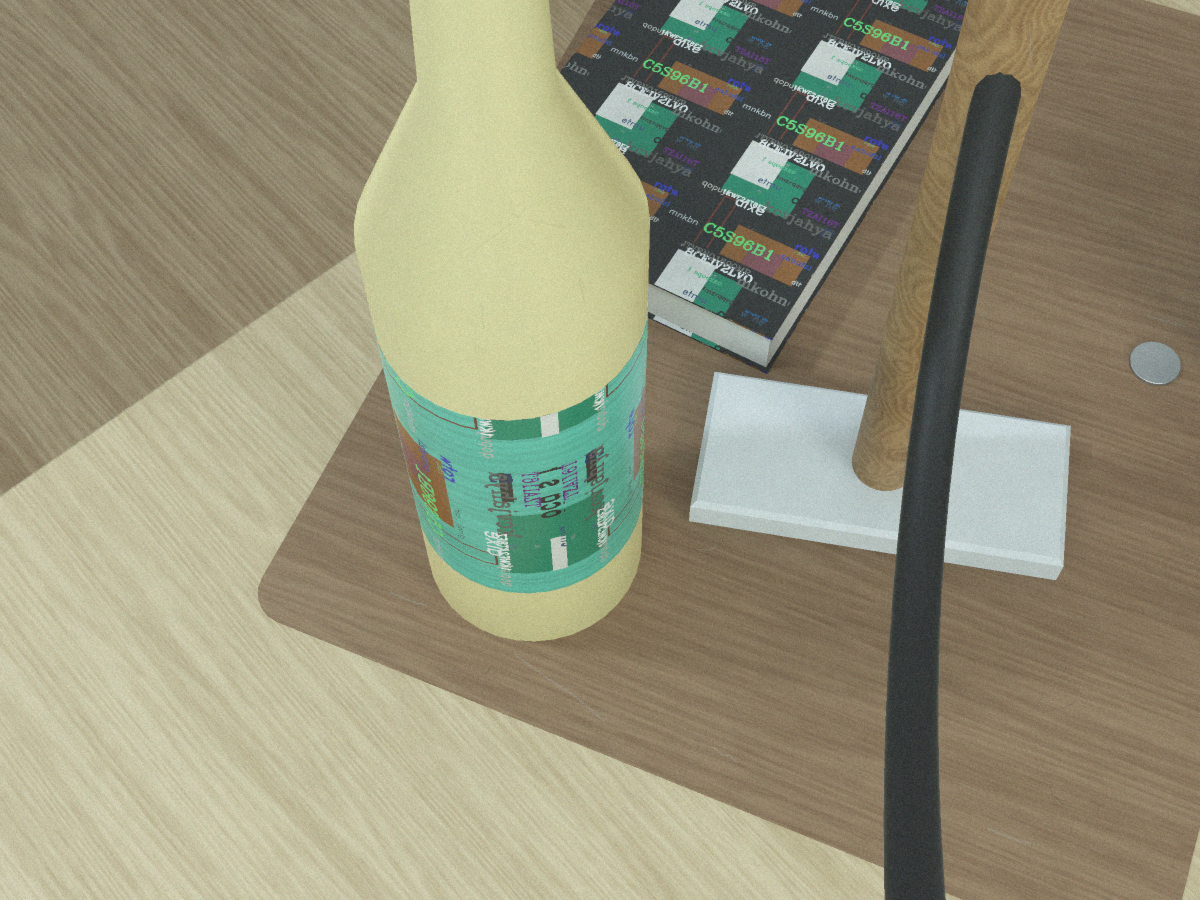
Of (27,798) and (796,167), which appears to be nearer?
(27,798)

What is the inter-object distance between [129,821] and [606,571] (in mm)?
176

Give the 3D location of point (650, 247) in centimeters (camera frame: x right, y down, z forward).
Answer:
(1.9, -7.6, 61.3)

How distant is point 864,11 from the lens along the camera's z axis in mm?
671

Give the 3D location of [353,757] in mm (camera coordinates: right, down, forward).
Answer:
(-82, 102, 542)

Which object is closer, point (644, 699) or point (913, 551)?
point (913, 551)

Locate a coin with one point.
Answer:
(1154, 363)

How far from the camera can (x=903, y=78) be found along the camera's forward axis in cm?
65.3

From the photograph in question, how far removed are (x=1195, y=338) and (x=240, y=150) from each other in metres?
1.17

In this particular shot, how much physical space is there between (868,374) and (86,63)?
1.27 metres

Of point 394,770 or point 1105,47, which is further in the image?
point 1105,47

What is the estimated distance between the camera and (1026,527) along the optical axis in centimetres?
56.4

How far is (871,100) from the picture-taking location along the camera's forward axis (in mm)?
648

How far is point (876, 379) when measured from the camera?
0.52m

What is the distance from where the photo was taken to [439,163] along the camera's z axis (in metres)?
0.37

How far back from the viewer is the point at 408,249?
1.285ft

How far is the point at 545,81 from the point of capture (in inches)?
14.23

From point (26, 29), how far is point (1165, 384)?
1.40 m
